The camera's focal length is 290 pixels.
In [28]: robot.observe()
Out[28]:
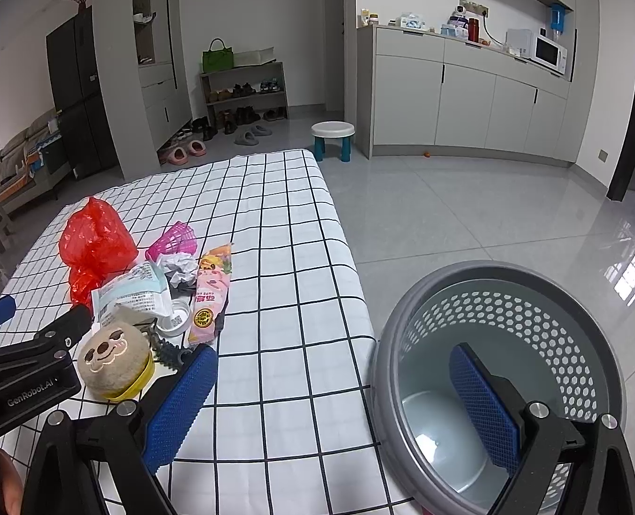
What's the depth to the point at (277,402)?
about 0.199 meters
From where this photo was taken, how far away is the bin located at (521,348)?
about 0.285 meters
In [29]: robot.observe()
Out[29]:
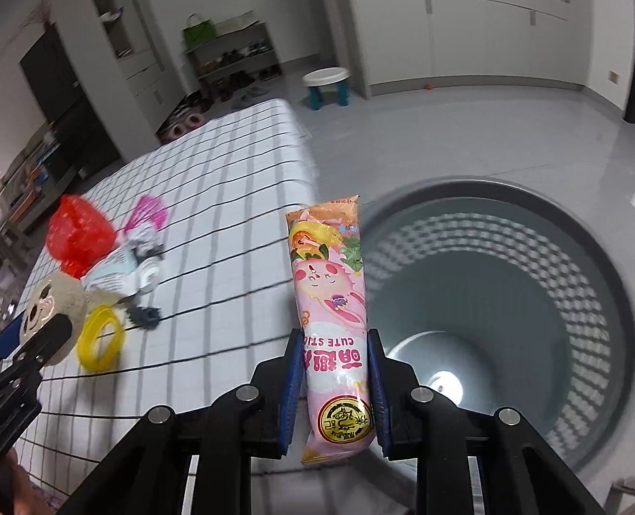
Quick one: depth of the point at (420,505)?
about 0.041 meters
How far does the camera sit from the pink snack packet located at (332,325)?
about 0.111 meters
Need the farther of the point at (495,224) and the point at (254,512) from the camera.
the point at (495,224)
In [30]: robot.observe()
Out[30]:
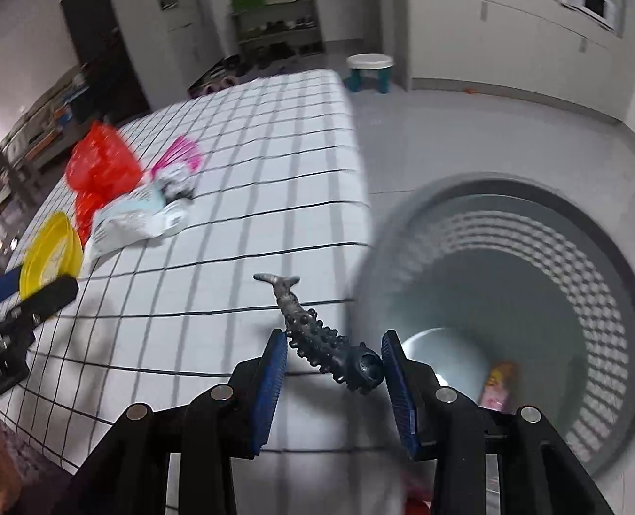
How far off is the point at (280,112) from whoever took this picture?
about 0.391 meters
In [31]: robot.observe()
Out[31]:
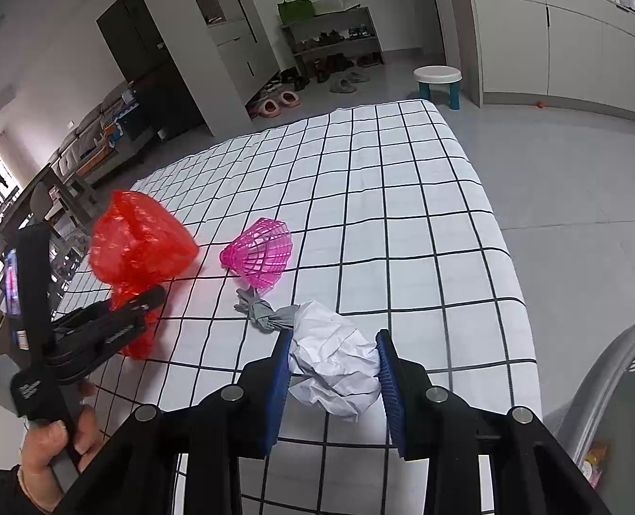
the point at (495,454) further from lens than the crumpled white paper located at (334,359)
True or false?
false
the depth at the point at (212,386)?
about 0.202 meters
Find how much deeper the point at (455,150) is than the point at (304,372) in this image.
about 0.185 meters
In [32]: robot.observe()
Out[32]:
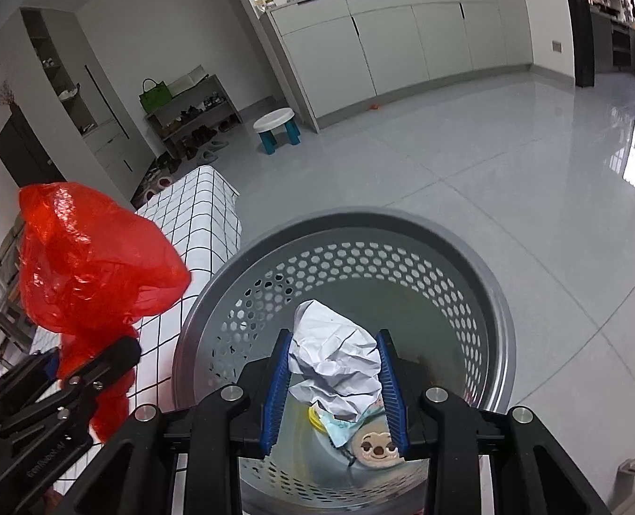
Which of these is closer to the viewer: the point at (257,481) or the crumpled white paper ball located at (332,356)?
the crumpled white paper ball located at (332,356)
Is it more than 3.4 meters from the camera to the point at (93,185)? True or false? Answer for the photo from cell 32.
false
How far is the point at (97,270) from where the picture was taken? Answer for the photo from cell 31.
about 0.192 meters
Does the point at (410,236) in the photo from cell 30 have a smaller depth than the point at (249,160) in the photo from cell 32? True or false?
true
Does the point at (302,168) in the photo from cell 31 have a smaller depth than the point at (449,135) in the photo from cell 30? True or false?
true
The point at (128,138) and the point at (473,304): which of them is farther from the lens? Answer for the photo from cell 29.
the point at (128,138)
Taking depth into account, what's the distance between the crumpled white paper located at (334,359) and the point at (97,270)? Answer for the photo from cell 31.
about 0.212 meters
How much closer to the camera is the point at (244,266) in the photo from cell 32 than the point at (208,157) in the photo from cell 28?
1.631 meters
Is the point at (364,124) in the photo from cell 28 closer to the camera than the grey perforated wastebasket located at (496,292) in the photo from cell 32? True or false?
false
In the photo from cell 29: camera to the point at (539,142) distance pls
about 0.965 meters
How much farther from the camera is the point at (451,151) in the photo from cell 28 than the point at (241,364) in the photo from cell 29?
1.487 meters
